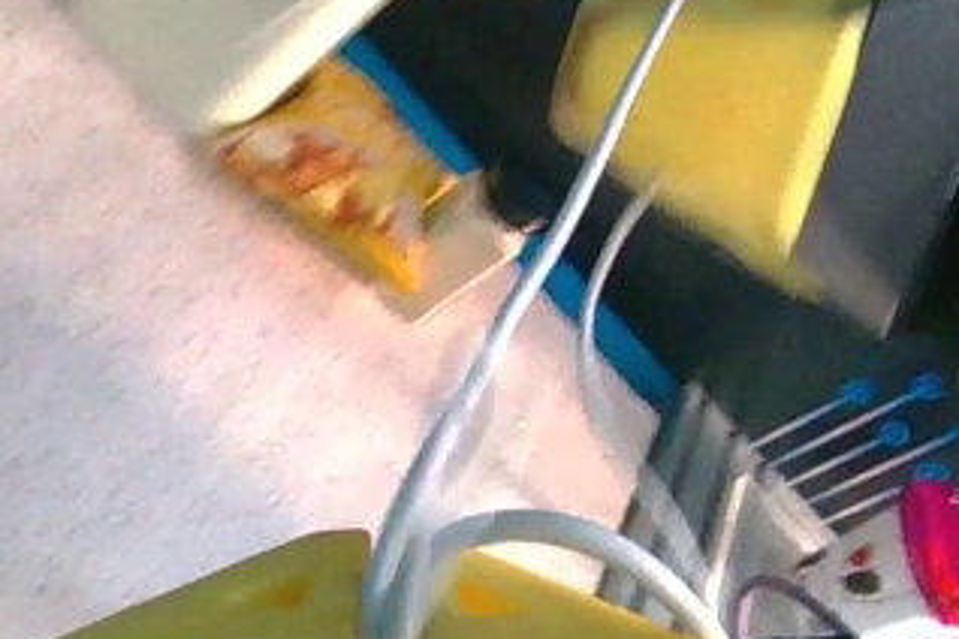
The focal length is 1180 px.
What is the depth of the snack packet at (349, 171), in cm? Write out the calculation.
Real size ≈ 14.1 cm
Endpoints: (274, 105), (472, 281)
Size in the image = sqrt((472 - 274)^2 + (281 - 105)^2) = 265 px
Distance from the camera = focal length * real size / size in the image = 1180 * 14.1 / 265 = 62.8 cm
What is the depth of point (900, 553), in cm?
66.8
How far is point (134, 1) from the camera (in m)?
0.595
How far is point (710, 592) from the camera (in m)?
0.685
